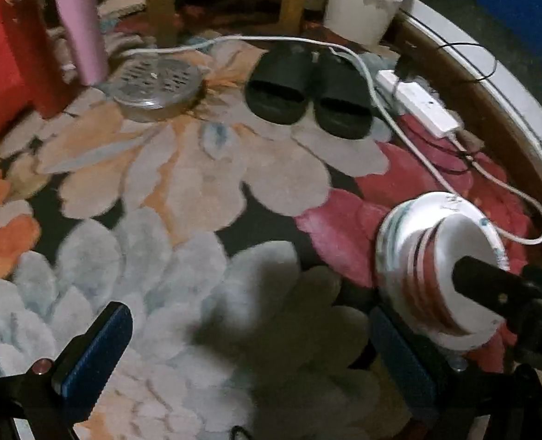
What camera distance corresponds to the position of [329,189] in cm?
34.8

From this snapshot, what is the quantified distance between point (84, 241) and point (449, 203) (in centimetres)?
42.8

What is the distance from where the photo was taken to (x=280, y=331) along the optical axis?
0.258 metres

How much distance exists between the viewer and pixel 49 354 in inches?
7.82

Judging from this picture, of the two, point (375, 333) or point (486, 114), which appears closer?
point (375, 333)

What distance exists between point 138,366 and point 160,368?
21mm

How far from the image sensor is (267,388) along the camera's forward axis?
9.02 inches

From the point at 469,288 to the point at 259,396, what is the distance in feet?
0.663

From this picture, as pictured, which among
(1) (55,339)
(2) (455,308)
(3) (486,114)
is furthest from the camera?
(3) (486,114)

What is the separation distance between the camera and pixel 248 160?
1.145 feet

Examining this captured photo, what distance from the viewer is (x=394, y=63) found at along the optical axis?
0.577m

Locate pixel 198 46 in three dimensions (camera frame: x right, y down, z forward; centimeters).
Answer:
(-13.7, -34.1, 47.0)

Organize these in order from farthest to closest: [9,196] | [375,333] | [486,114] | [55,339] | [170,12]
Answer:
[486,114] → [170,12] → [9,196] → [55,339] → [375,333]

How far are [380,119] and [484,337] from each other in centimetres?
37.1

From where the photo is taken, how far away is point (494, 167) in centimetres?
46.1

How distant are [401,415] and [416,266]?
162mm

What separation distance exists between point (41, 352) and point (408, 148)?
1.854ft

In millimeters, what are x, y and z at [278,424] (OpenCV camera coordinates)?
(10, 187, 212)

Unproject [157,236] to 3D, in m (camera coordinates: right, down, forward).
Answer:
(-0.118, 0.017, 0.282)

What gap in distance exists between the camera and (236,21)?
555mm

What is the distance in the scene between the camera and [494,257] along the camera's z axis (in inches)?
8.65

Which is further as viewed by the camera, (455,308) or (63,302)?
(63,302)

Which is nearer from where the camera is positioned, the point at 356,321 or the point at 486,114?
the point at 356,321
